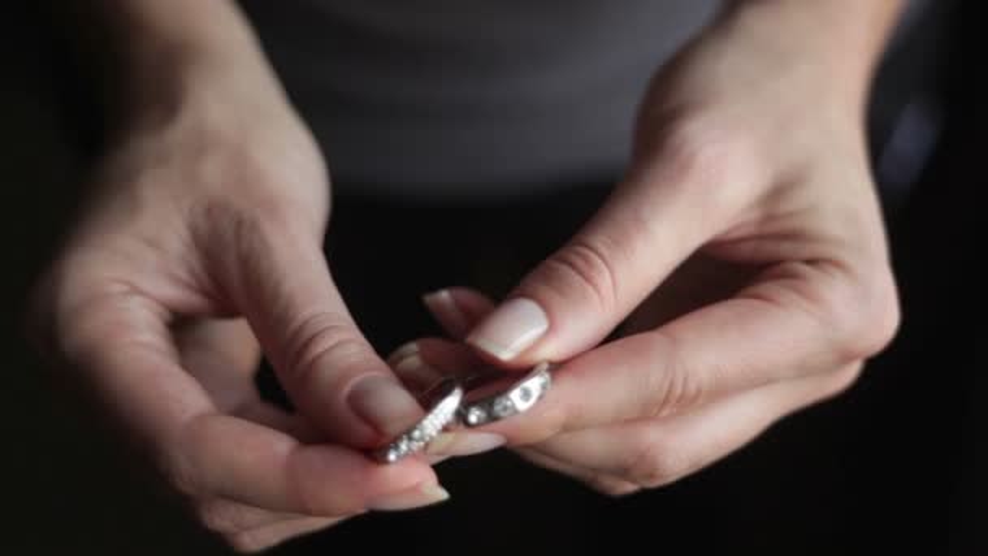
Prompt: What would the silver ring seen at (509, 399) measure tip to tip?
Response: 1.9 cm

Prompt: What's the camera depth reading for the silver ring seen at (509, 399)?
Response: 28.8 cm

